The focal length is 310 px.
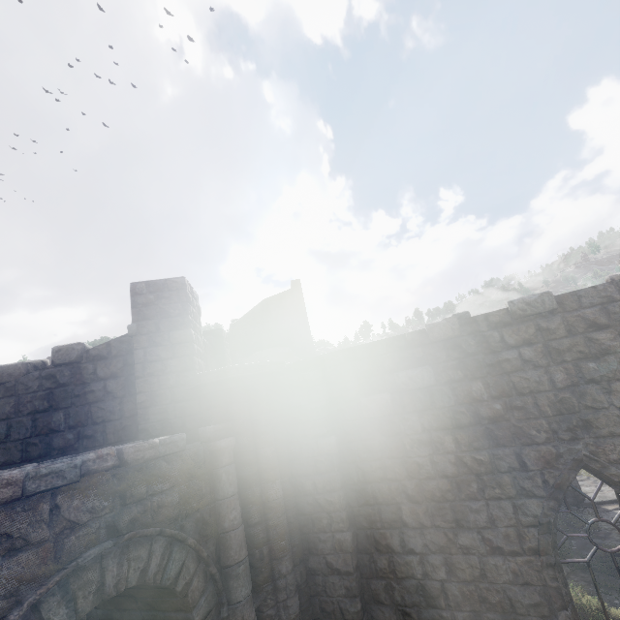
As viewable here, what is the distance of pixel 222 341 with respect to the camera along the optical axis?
1232cm

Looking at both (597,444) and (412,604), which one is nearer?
(597,444)

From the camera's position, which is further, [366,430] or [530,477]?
[366,430]

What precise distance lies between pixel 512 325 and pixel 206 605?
6.89 m

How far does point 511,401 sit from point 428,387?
1.41 m

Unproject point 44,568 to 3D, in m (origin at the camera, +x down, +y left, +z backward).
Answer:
(2.63, 2.71, -3.15)

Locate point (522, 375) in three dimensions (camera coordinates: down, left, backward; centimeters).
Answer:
(117, -382, -557)

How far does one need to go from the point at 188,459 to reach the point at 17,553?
2306mm

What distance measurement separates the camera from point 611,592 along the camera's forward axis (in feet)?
24.0

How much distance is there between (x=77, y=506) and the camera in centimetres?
358

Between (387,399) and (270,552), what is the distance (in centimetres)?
367

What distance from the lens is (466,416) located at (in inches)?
231

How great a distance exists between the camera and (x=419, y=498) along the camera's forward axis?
593 cm

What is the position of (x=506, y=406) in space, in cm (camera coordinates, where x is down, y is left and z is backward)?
(175, -355, -562)

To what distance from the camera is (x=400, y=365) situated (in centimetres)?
655

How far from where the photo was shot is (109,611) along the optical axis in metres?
5.01

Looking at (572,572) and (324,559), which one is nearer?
(324,559)

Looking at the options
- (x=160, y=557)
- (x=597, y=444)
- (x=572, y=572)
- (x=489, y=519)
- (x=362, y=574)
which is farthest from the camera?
(x=572, y=572)

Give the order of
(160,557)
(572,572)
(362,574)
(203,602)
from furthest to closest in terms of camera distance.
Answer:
1. (572,572)
2. (362,574)
3. (203,602)
4. (160,557)

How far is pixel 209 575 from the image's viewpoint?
4902 millimetres

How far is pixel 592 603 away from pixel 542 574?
169 inches

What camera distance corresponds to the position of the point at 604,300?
5.25 metres

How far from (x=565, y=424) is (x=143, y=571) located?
6744 millimetres
